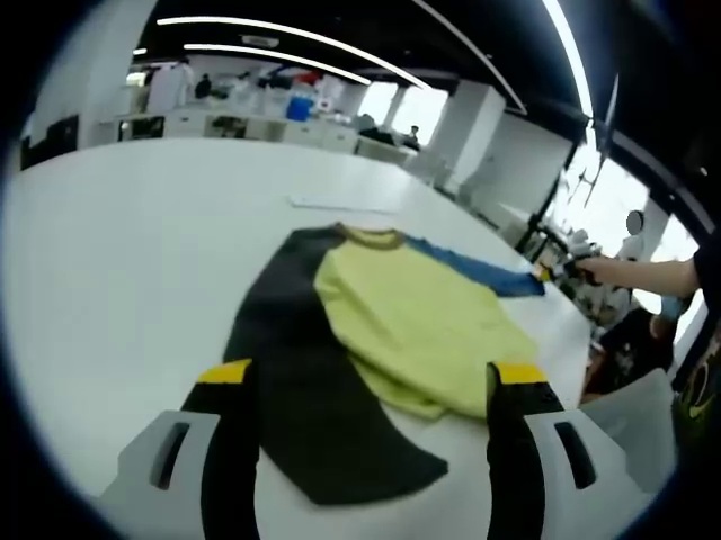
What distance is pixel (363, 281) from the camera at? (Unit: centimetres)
About 30.5 cm from the camera.
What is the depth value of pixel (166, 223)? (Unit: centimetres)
26.7 cm.
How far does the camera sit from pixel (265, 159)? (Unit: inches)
Around 24.3 in.
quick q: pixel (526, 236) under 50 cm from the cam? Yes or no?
No.
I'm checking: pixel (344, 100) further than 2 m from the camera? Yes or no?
Yes.
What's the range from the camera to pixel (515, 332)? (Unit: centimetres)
Pixel (515, 332) sits about 32.7 cm away.
